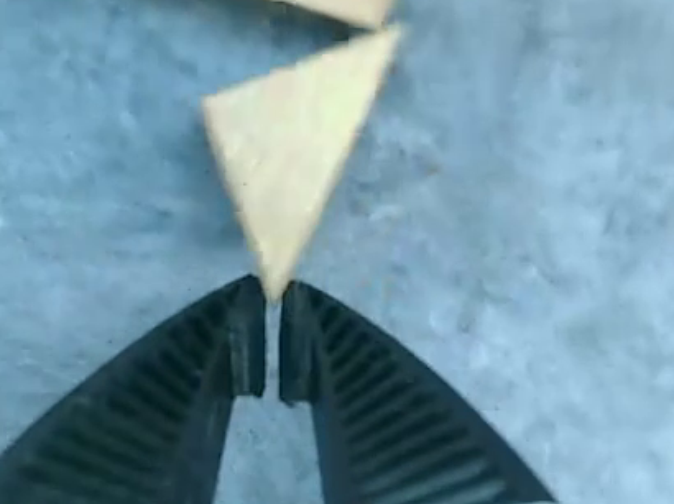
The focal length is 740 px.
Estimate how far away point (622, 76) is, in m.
0.118
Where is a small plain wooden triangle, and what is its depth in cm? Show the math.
Pixel: (291, 146)
Endpoints: (202, 102), (343, 165)
Apparent size = sqrt((343 - 202)^2 + (165 - 102)^2) = 154 px
Real size: about 2.3 cm
Distance from the camera = focal length * real size / apparent size = 740 * 2.3 / 154 = 11.1 cm
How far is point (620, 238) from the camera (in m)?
0.128
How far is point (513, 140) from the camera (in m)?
0.123
